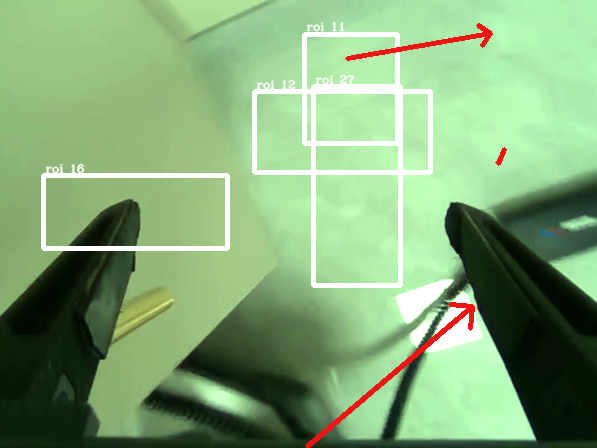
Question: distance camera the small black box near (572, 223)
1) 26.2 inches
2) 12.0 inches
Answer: 1) 26.2 inches

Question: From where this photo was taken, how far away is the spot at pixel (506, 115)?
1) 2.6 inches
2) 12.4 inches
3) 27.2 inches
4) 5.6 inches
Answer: 3) 27.2 inches

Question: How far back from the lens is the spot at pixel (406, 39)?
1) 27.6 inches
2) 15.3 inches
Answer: 1) 27.6 inches

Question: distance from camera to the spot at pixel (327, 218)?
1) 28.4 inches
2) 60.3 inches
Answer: 1) 28.4 inches

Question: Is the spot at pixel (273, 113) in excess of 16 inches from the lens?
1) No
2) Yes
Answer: 2) Yes

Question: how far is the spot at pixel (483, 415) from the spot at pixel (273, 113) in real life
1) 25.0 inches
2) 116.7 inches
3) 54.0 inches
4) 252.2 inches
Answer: 1) 25.0 inches

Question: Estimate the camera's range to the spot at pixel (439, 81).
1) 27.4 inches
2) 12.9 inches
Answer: 1) 27.4 inches

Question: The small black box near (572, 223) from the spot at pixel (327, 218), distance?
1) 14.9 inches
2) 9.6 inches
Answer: 1) 14.9 inches

